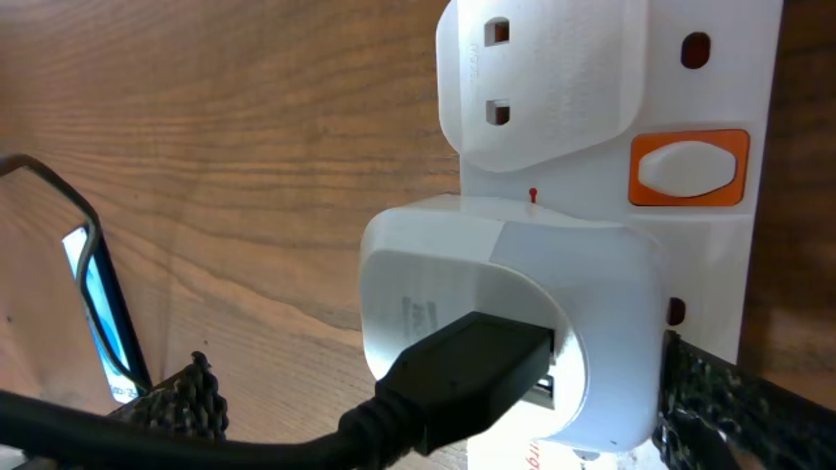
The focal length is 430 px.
how far left-right is the phone relative to the hand
left by 25.3 centimeters
the depth at the phone?
33.9 centimeters
